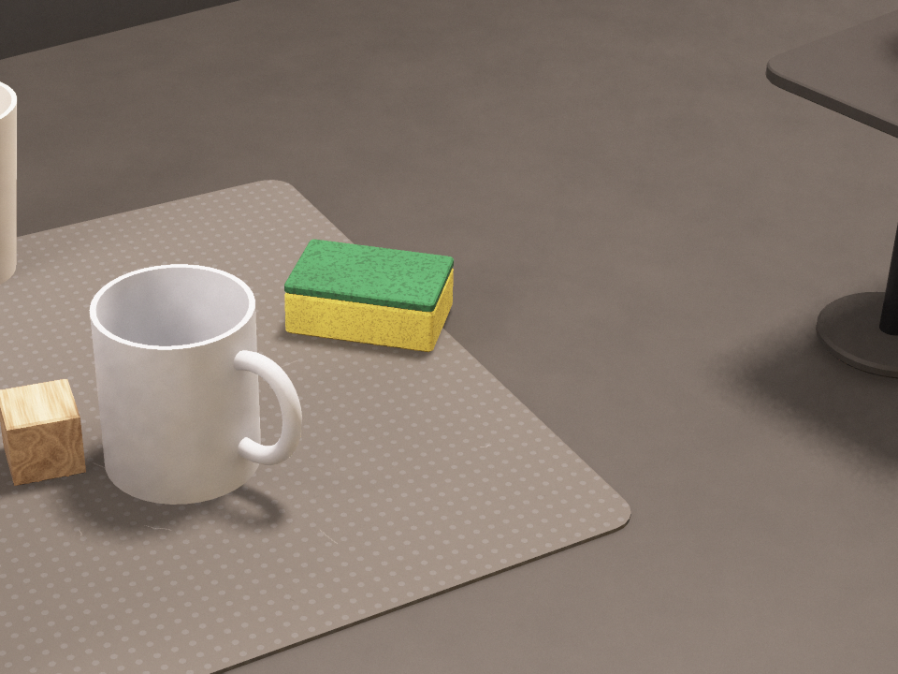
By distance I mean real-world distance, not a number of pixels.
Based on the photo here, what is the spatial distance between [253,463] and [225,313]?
8.1 centimetres

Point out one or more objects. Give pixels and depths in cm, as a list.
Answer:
- cube (41, 432): 92.0 cm
- sponge (369, 295): 103.9 cm

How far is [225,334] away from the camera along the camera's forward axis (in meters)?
0.885

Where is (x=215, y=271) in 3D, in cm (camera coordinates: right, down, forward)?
(-12.2, -3.4, 93.7)

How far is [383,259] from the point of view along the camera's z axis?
107.5cm

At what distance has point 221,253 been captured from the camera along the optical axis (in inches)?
45.10

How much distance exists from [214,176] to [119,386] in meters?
0.373

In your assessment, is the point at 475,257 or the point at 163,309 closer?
the point at 163,309

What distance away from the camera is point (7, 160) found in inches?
41.92

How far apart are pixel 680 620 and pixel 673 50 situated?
27.47 inches

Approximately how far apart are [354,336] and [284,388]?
6.77 inches

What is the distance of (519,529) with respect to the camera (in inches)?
35.93

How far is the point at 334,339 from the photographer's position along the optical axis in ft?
3.482

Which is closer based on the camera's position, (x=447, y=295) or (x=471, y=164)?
(x=447, y=295)

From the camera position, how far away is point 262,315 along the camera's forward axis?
108.2cm

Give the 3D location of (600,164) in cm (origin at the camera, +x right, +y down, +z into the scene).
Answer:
(10.8, -12.3, 127.1)

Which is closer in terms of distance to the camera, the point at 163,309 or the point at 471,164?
the point at 163,309

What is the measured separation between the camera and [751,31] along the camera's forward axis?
4.874 feet
